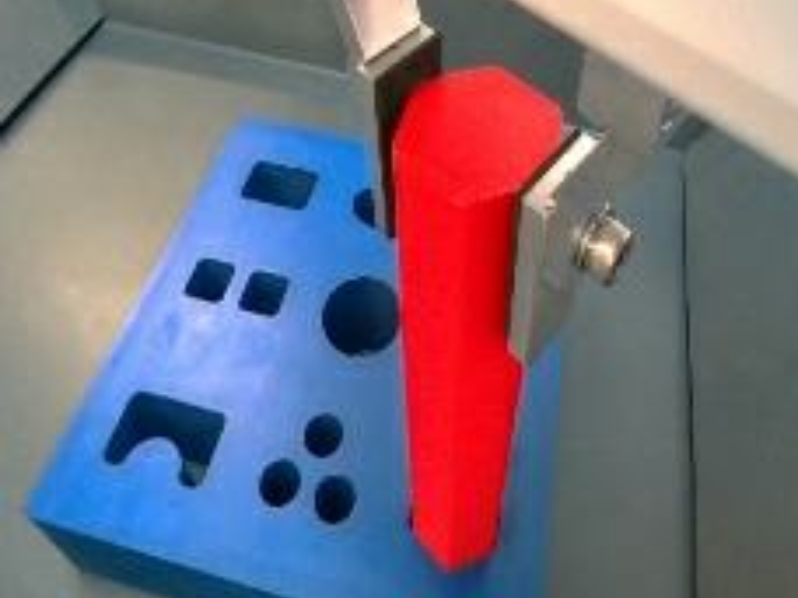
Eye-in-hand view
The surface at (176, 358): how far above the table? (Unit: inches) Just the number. 2.0
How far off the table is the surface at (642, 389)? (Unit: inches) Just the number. 0.0
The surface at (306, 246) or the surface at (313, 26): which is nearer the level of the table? surface at (313, 26)
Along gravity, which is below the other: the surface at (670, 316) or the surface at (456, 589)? surface at (670, 316)
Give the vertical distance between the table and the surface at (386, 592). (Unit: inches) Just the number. 2.0
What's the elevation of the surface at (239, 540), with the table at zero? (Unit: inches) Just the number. 2.0
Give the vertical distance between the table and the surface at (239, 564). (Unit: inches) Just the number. 2.0
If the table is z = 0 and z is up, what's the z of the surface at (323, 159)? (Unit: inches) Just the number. 2.0
